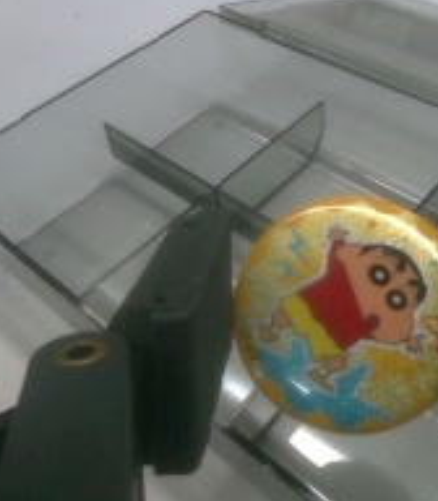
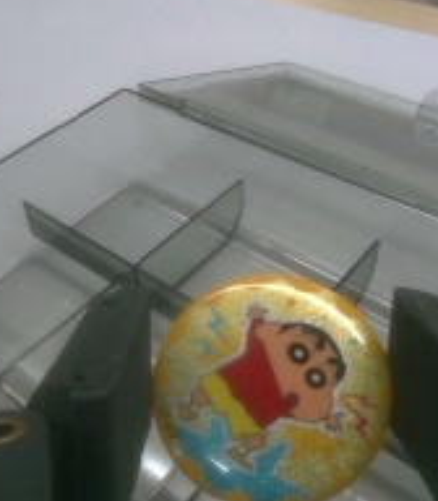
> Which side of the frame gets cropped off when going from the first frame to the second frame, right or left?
left
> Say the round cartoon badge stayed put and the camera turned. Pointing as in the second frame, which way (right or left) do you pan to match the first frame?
left
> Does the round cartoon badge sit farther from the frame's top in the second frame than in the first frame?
yes
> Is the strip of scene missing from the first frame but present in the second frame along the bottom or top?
top
